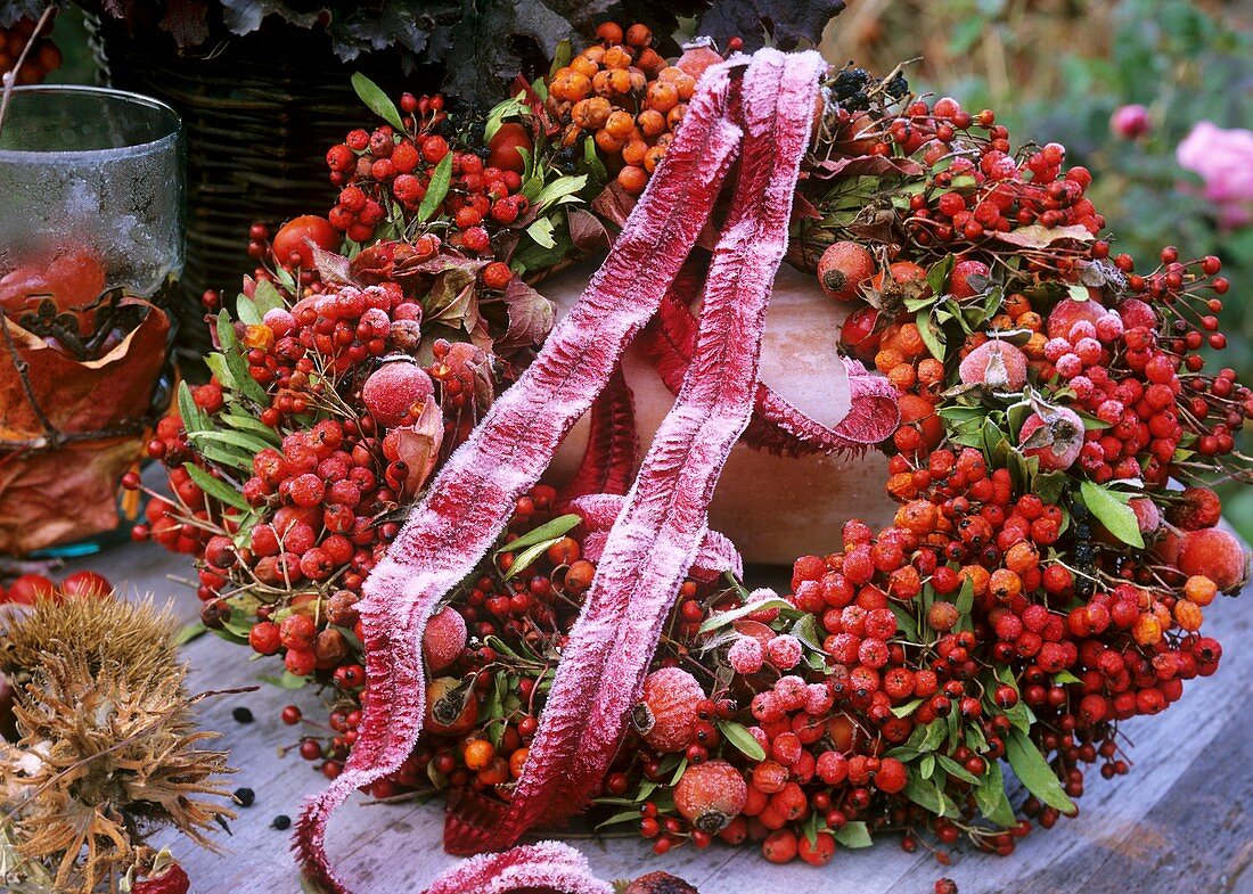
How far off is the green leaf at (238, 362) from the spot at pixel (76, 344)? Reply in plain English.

distance from the spot at pixel (76, 344) to the green leaf at (238, 362) is roughly 86 millimetres

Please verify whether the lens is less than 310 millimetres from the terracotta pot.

No.

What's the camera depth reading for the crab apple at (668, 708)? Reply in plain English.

From the viewpoint of this photo, the crab apple at (668, 708) is 533 millimetres away.

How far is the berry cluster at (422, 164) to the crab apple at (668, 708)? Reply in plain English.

Between the berry cluster at (422, 164) and the crab apple at (668, 708), the distance is 181 millimetres.

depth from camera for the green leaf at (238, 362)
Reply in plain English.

In camera coordinates, the green leaf at (238, 362) has a depth of 576 millimetres.

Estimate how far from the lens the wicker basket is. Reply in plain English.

The wicker basket has a depth from the camera of 643 millimetres.

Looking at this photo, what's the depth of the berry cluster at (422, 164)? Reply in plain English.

Measured from the camera, the berry cluster at (422, 164) is 582 millimetres away.

